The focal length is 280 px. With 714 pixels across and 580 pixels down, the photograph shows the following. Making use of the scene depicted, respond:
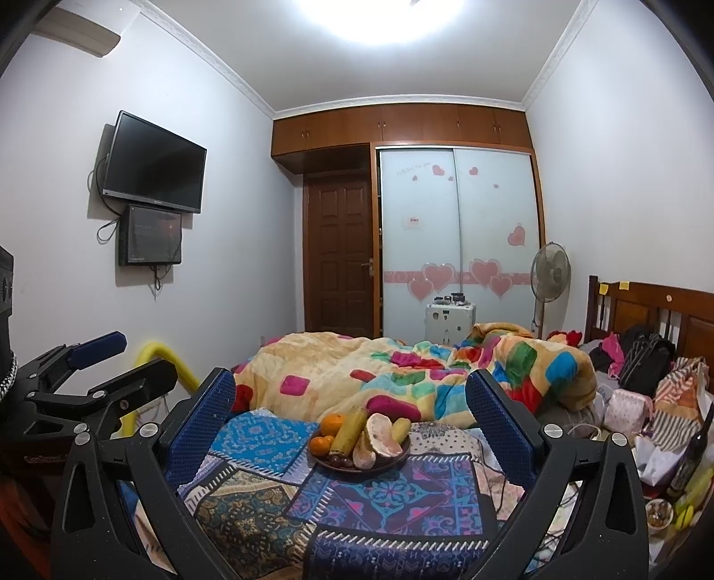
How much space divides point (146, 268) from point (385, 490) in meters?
1.444

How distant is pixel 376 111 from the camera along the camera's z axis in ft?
7.086

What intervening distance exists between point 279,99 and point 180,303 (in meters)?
2.061

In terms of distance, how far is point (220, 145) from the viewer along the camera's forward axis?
1.654 meters

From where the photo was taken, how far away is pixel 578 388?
571 mm

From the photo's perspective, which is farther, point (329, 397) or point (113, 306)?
point (113, 306)

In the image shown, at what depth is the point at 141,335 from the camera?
1.115 meters

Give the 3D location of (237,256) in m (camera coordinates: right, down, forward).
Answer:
(-0.875, -0.306, 2.019)

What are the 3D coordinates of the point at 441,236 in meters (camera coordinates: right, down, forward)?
(0.775, -0.499, 2.198)

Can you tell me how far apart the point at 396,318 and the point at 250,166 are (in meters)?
1.834

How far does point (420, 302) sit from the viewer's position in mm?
2288

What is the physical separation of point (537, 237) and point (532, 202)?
1.046 ft

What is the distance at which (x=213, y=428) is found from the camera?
0.092 m

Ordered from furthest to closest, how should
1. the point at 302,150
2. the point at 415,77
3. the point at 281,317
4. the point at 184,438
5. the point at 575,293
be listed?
the point at 281,317 → the point at 302,150 → the point at 415,77 → the point at 575,293 → the point at 184,438

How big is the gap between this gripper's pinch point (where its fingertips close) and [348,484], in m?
0.355

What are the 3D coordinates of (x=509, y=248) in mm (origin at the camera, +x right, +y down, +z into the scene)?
(1362, -403, 2047)

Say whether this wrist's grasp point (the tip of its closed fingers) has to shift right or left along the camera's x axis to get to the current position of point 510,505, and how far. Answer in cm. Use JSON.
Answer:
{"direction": "right", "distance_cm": 23.7}

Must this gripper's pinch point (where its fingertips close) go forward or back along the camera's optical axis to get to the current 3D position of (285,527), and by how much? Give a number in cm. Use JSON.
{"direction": "forward", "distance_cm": 13.3}

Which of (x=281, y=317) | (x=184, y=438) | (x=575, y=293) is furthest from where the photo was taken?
(x=281, y=317)

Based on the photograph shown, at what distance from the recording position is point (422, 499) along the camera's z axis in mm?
318

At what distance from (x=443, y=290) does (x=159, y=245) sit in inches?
81.66

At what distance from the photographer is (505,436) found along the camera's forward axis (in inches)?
3.05

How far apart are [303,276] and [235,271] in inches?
46.54

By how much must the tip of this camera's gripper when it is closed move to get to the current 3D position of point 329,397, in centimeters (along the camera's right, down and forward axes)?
(-6.2, 27.0, 66.8)

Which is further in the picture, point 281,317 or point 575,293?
point 281,317

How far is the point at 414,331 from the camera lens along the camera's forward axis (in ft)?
7.563

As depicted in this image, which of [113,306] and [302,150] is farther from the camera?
[302,150]
